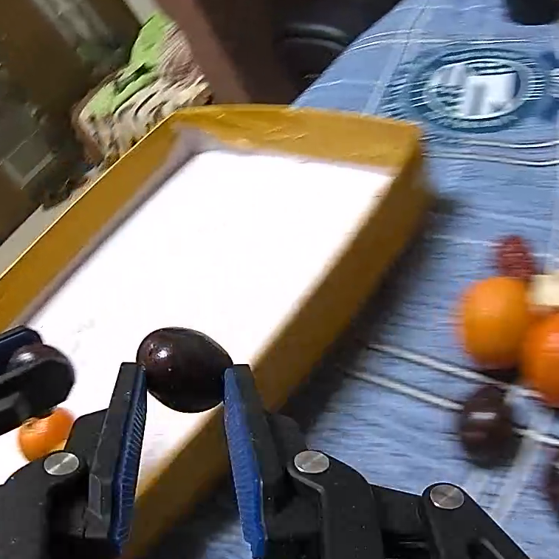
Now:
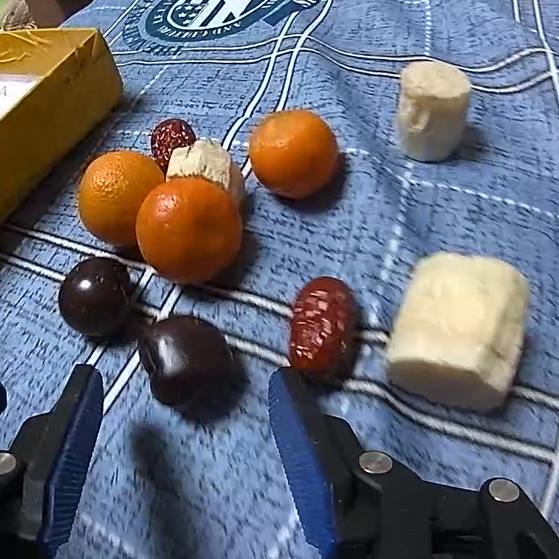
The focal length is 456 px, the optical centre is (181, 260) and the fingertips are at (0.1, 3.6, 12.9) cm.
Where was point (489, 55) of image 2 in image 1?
out of view
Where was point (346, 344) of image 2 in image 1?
out of view
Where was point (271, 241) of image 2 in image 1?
out of view
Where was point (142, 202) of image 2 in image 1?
[526, 332]
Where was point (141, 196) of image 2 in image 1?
[520, 324]
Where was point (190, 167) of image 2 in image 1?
out of view
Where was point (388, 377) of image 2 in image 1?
out of view
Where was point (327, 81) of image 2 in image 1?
out of view
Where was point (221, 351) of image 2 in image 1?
out of view
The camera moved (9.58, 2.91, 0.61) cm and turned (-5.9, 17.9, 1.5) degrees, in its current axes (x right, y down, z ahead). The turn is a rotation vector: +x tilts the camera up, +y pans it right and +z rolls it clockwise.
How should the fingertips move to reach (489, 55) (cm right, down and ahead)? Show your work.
Same point in image 1: out of view, so can't triangulate
Depth by eye ≈ 16.9 cm
Right of the camera ≈ 15.1 cm
Down from the camera ≈ -10.1 cm
Offset = (right, down, depth) - fingertips = (15.1, -10.1, 16.9) - (0.1, 3.6, 12.9) = (15.0, -13.7, 4.0) cm
Would the fingertips close on that exact spot? no
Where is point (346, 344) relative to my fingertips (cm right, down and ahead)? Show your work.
Same point in image 1: out of view, so can't triangulate
Depth by eye ≈ 11.9 cm
Right of the camera ≈ 4.6 cm
Down from the camera ≈ 2.3 cm
Offset = (right, down, depth) - fingertips = (4.6, 2.3, 11.9) - (0.1, 3.6, 12.9) = (4.5, -1.3, -1.0) cm
Would the fingertips close on that exact spot? maybe
